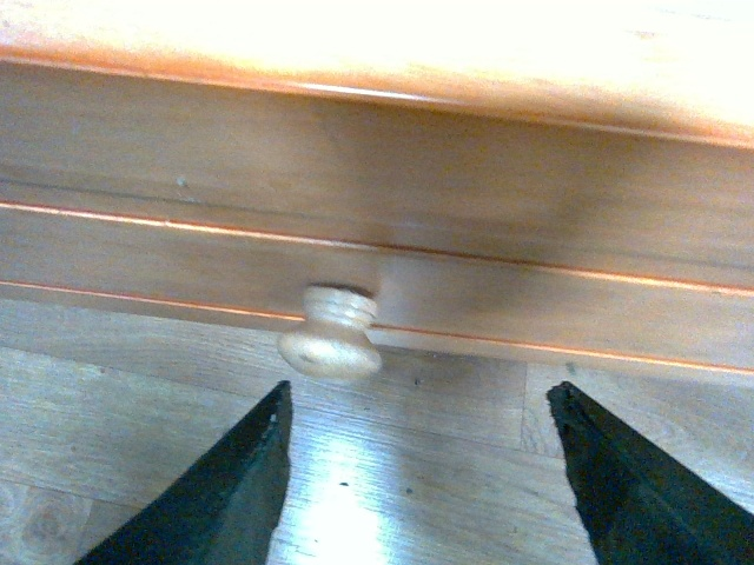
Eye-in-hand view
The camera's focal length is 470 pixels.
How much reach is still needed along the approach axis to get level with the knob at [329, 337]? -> 0.4 in
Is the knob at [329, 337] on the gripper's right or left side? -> left
